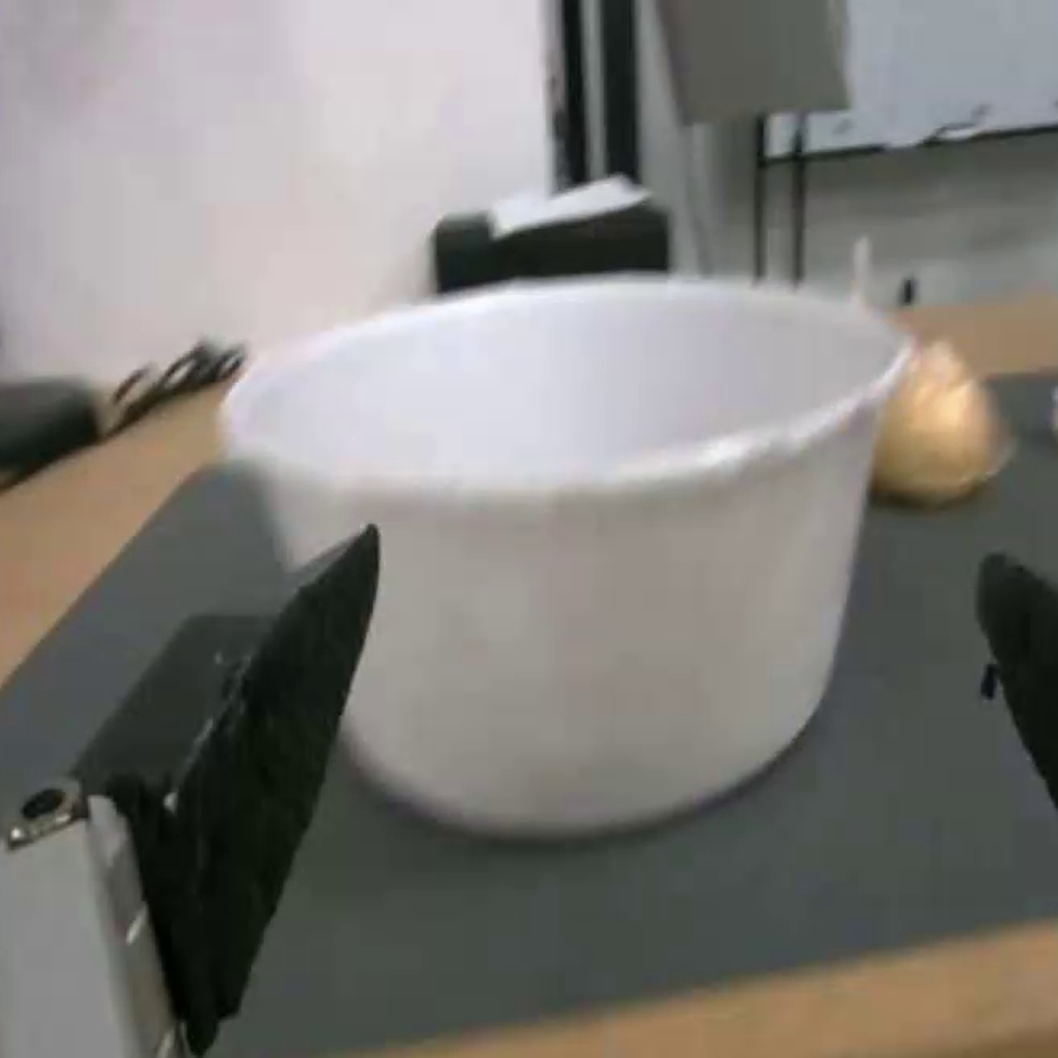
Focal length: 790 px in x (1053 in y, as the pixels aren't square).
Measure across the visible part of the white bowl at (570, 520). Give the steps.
Physical size ≈ 21.4 cm
Opposite edges: (556, 280), (590, 830)
Size in pixels = √((590 − 556)² + (830 − 280)²) = 551 px
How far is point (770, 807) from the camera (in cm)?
25.6
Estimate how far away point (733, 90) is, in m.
1.865
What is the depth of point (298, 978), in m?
0.214
